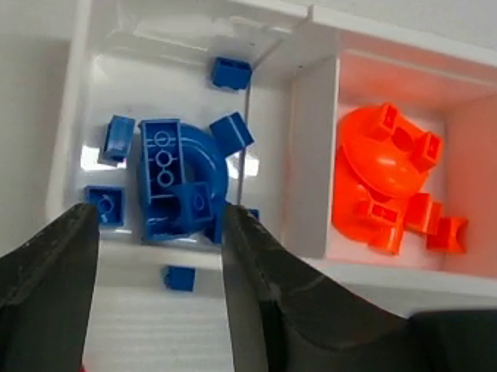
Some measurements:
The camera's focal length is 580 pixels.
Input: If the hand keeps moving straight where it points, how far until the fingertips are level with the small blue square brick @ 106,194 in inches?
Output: 2.0
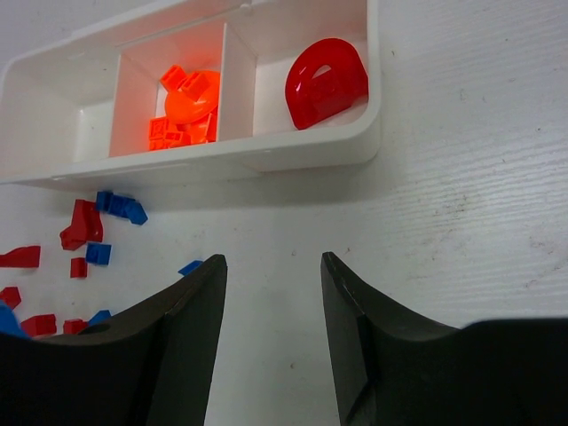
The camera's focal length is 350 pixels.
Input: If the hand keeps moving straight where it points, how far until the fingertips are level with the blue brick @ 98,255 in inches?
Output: 2.7
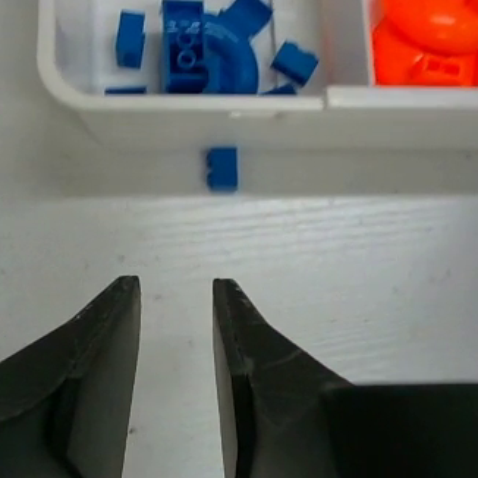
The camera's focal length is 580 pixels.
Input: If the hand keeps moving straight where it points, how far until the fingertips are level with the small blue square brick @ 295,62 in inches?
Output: 4.1
